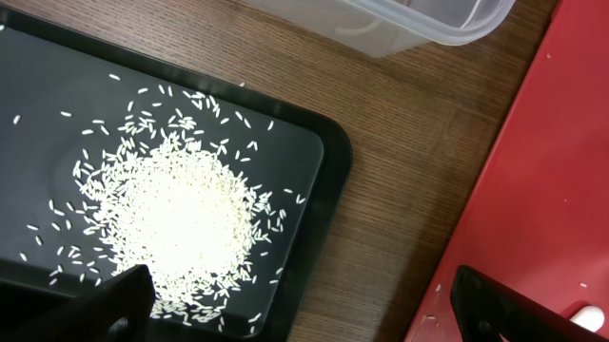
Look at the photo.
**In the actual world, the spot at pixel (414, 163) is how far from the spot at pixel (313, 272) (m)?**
From the spot at pixel (414, 163) to the spot at pixel (313, 272) it is 0.108 metres.

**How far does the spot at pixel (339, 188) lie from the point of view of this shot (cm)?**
The range from the camera to the spot at pixel (339, 188) is 21.6 centimetres.

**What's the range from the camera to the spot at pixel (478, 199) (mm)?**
From the viewpoint of this photo, the spot at pixel (478, 199) is 233 millimetres away.

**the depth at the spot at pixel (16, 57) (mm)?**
The distance from the camera to the spot at pixel (16, 57) is 186 millimetres.

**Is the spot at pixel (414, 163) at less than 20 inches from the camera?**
Yes

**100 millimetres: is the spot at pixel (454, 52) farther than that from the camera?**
Yes

